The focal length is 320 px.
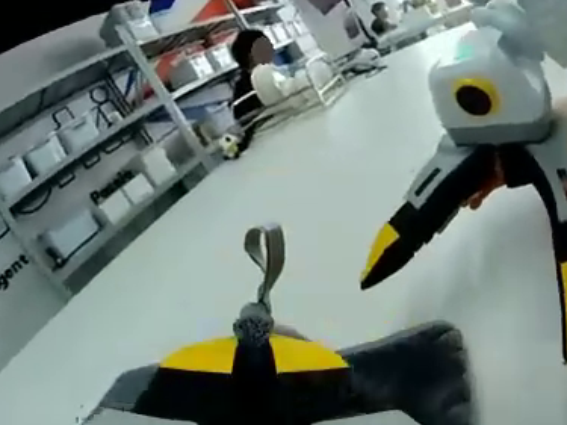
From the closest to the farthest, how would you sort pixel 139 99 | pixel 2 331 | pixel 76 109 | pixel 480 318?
pixel 480 318
pixel 2 331
pixel 76 109
pixel 139 99

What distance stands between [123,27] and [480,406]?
2.817 metres

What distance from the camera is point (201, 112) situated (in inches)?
129.89

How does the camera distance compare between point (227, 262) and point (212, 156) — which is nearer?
point (227, 262)

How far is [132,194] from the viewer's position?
2.269 meters

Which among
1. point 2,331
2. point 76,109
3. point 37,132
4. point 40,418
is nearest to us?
point 40,418

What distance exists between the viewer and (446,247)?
0.879 ft

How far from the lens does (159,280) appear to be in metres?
0.564

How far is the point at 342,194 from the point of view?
0.476 meters

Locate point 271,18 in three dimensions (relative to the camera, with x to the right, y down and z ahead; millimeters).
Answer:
(-126, -3045, 4404)

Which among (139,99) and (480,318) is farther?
(139,99)

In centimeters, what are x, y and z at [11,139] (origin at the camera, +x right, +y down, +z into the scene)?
(-214.8, -55.8, 181.5)

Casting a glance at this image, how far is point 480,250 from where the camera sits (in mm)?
239

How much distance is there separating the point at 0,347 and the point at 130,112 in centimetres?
238.3

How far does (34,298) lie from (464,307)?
2.675 m

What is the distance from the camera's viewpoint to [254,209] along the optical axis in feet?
2.037

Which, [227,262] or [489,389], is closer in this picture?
[489,389]

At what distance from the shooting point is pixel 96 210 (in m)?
2.103

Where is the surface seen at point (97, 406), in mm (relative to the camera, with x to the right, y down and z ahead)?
(-222, 247, 295)

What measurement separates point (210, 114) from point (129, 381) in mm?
3198

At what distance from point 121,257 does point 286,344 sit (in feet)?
2.960

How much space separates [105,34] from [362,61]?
2.403m

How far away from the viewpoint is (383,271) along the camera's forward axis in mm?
225
